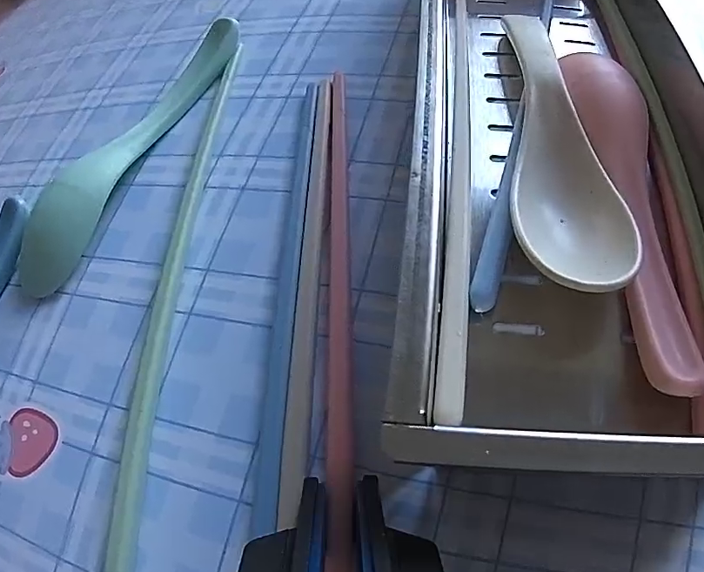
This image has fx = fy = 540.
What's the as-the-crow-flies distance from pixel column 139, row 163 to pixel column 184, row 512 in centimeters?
14.1cm
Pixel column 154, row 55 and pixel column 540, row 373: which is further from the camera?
pixel column 154, row 55
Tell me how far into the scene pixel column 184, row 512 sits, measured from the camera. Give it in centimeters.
12.9cm
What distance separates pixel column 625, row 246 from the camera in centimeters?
12.9cm
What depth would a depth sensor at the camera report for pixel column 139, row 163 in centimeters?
20.4cm
